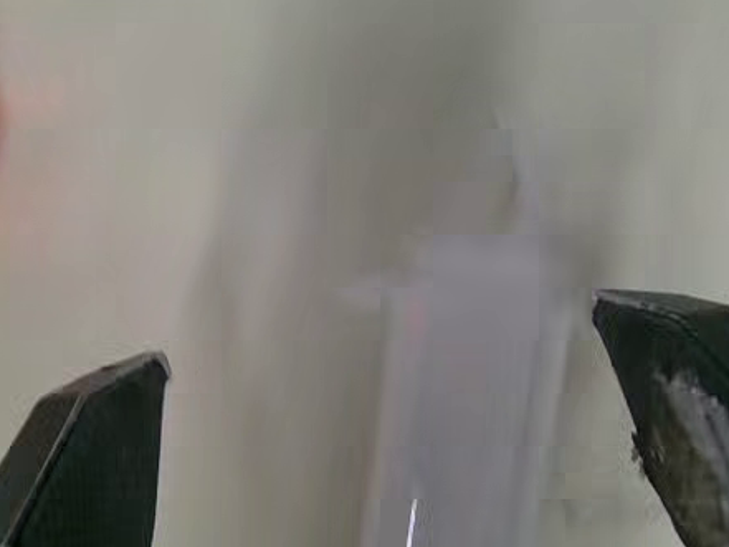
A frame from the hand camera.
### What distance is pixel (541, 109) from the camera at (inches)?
Roughly 5.3 inches from the viewpoint.

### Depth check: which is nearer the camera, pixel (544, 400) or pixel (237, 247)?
That's pixel (544, 400).

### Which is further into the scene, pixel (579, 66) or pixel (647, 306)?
I'd go with pixel (579, 66).

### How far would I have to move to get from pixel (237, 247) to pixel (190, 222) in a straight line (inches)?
Just about 0.5 inches.

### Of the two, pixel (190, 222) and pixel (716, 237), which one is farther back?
Probably pixel (190, 222).

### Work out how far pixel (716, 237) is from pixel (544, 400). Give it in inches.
The distance is about 1.8 inches.

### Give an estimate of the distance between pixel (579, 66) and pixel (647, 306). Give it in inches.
approx 2.6 inches

